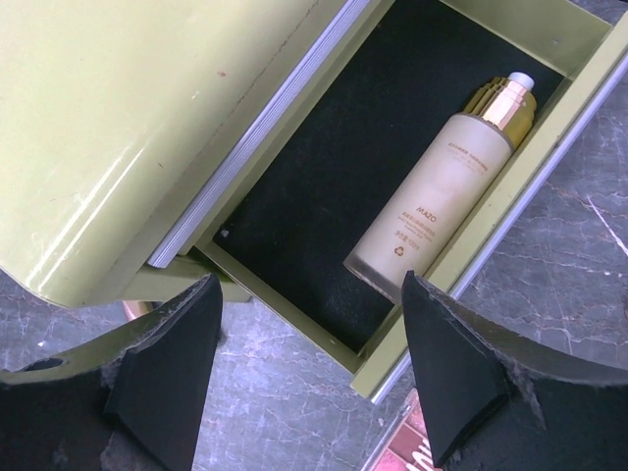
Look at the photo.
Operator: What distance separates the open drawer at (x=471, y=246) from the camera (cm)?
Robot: 21.6 centimetres.
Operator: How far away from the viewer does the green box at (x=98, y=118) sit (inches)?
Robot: 5.3 inches.
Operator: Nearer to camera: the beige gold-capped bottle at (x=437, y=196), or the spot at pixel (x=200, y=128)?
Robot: The spot at pixel (x=200, y=128).
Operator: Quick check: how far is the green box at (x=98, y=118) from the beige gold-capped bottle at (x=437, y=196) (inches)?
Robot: 6.7 inches.
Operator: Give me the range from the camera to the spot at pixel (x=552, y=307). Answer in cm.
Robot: 26.4 centimetres.
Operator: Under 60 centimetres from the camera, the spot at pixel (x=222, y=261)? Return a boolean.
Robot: True
